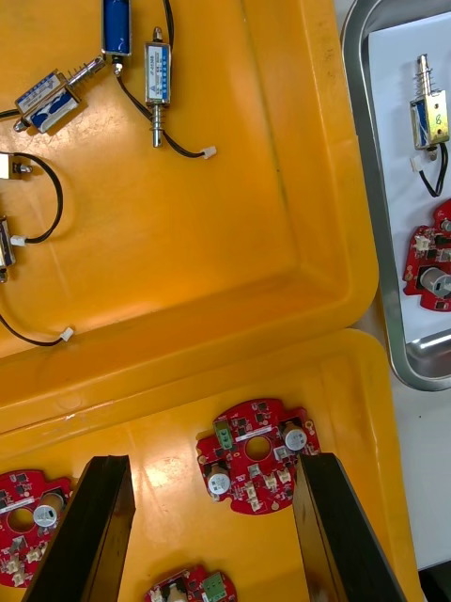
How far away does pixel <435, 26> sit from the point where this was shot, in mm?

224

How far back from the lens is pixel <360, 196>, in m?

0.18

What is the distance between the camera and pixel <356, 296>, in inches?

8

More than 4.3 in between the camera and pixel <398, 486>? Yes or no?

Yes

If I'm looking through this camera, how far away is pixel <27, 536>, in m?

0.27

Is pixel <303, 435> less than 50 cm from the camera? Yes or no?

Yes

